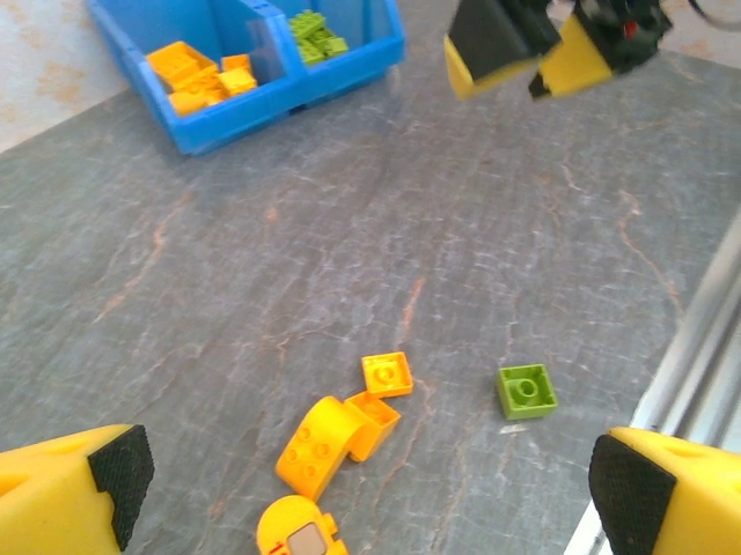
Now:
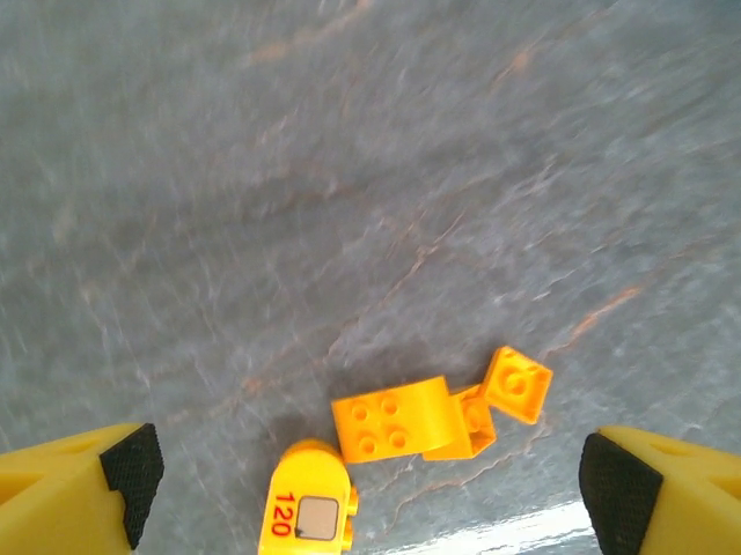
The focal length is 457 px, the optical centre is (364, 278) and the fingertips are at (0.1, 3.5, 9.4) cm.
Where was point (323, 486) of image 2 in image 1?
[298, 518]
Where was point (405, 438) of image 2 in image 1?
[328, 444]
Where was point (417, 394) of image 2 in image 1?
[317, 413]
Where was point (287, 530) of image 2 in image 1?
out of view
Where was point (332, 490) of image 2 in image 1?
[307, 517]
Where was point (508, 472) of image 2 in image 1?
[428, 432]
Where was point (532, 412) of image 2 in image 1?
[407, 381]
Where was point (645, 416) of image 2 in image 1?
[482, 338]
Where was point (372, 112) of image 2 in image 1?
[199, 292]
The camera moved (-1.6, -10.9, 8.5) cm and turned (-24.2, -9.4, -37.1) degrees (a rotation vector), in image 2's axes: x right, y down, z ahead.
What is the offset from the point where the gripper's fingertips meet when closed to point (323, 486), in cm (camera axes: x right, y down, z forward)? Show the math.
Same point in image 1: (298, 518)
Lens distortion: small
Corrected for the turn = (298, 518) rotated by (24.2, 9.4, 37.1) degrees = (313, 261)
Disparity in y = 261 - 486 = -225 px
Pixels from centre = 261 - 278 = -17 px
Depth = (focal length × move down - pixels from centre × move ahead) / disparity = (457 × (-10.9) - (-17) × 8.5) / (-225) = (-4981.3 - (-144.5)) / (-225) = -4836.8 / (-225) = 21.5 cm
Right of the camera = (x - centre x) × depth / focal length = (323 - 364) × 21.5 / 457 = -1.9 cm
Down from the camera = (y - centre y) × depth / focal length = (486 - 278) × 21.5 / 457 = 9.8 cm
Offset = (right, down, depth) - fingertips = (-1.9, 9.8, 21.5) - (0.1, 3.5, 9.4) = (-2.0, 6.3, 12.1) cm
If I closed now, would that point be between the fingertips? no
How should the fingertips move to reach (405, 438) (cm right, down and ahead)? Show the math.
Same point in image 1: (328, 444)
Lens distortion: small
Corrected for the turn = (328, 444) rotated by (24.2, 9.4, 37.1) degrees = (371, 227)
Disparity in y = 227 - 438 = -211 px
Pixels from centre = 227 - 278 = -51 px
Depth = (focal length × move down - pixels from centre × move ahead) / disparity = (457 × (-10.9) - (-51) × 8.5) / (-211) = (-4981.3 - (-433.5)) / (-211) = -4547.8 / (-211) = 21.6 cm
Right of the camera = (x - centre x) × depth / focal length = (405 - 364) × 21.6 / 457 = 1.9 cm
Down from the camera = (y - centre y) × depth / focal length = (438 - 278) × 21.6 / 457 = 7.6 cm
Offset = (right, down, depth) - fingertips = (1.9, 7.6, 21.6) - (0.1, 3.5, 9.4) = (1.8, 4.1, 12.2) cm
If I closed now, would that point be between the fingertips? no
